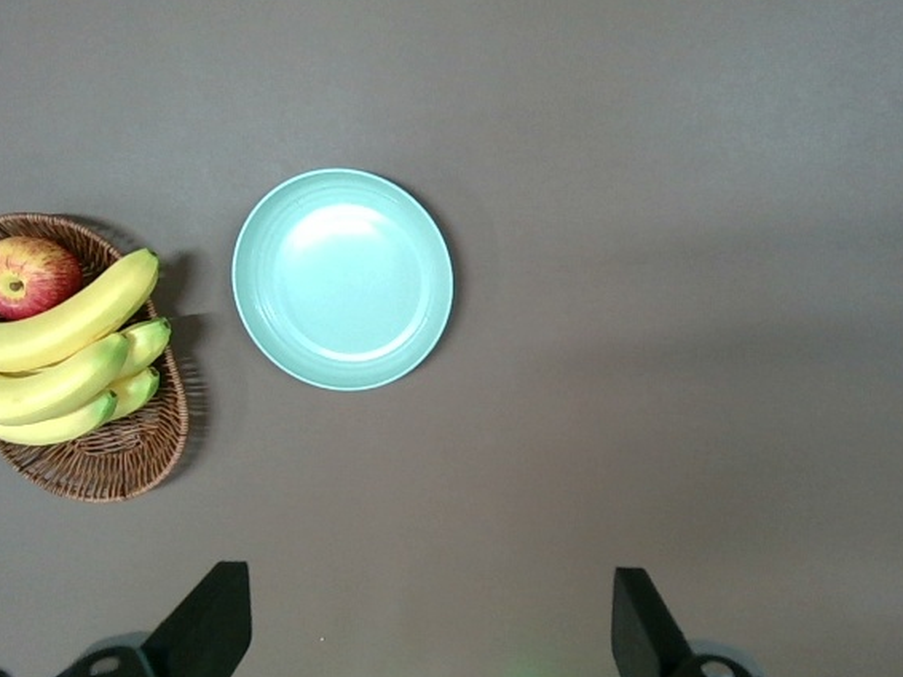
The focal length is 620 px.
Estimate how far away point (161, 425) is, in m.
0.605
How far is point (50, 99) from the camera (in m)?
0.538
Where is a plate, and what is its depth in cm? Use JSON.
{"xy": [340, 262], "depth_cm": 56.8}
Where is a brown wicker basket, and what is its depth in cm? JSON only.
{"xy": [123, 459], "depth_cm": 62.0}
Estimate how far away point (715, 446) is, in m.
0.615
